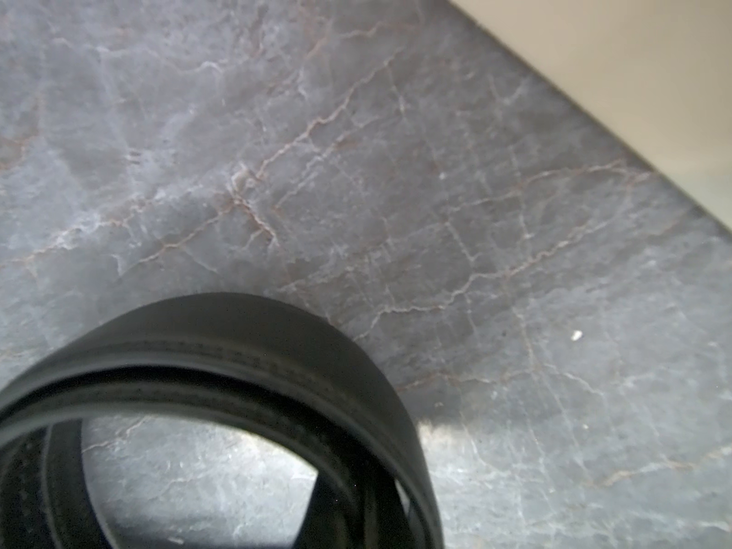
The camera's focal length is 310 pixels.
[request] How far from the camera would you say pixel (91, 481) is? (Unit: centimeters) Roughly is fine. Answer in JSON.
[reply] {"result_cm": 11}
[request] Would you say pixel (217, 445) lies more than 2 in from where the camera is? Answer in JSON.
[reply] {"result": true}
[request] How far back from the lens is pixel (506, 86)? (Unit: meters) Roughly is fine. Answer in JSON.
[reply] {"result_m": 0.06}
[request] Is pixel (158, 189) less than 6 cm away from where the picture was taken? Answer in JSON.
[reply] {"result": false}
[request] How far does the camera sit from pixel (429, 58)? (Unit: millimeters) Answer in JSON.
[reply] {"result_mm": 66}
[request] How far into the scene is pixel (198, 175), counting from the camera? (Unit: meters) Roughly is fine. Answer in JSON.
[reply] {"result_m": 0.09}
